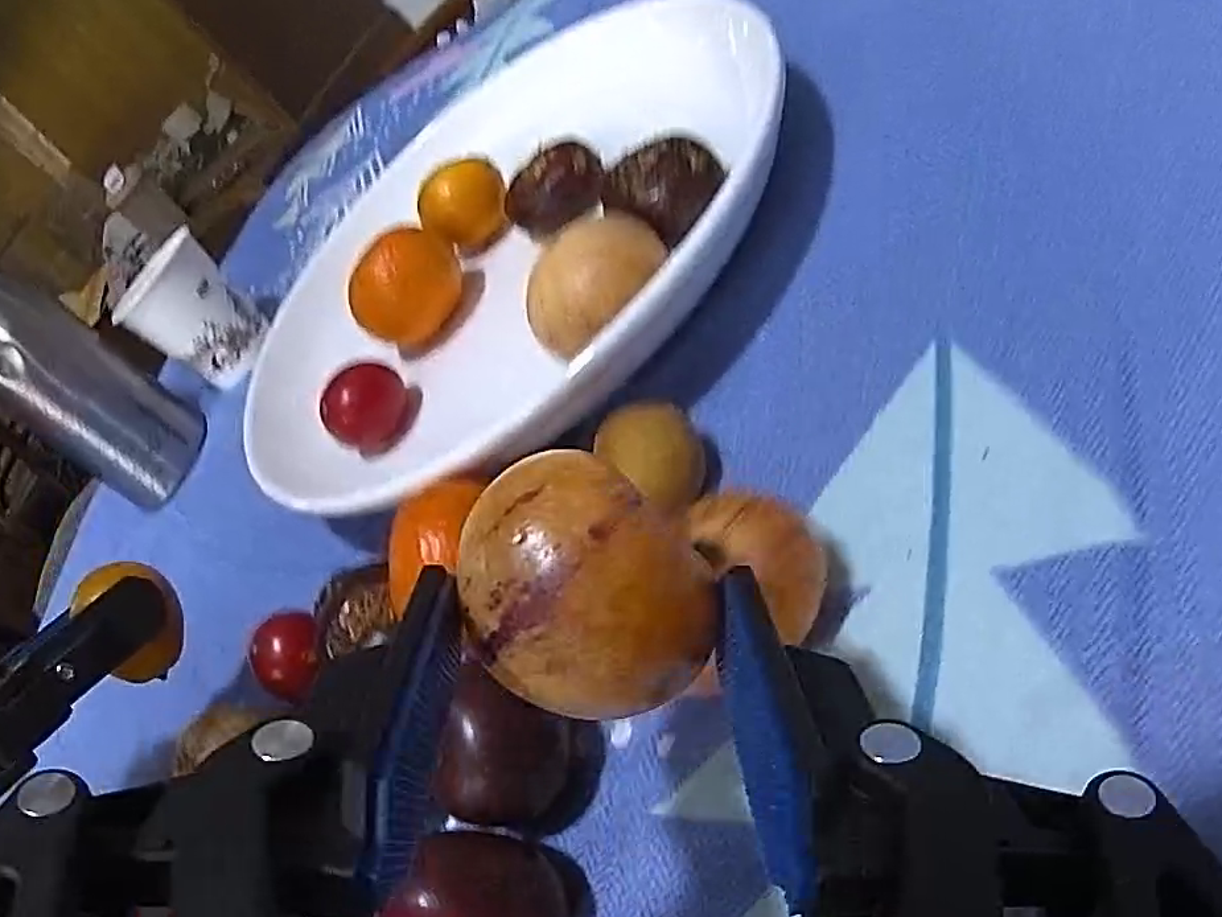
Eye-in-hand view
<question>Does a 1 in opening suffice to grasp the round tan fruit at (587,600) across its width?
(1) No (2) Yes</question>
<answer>1</answer>
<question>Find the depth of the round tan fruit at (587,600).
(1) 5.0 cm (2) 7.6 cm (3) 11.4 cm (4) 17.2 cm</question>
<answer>3</answer>
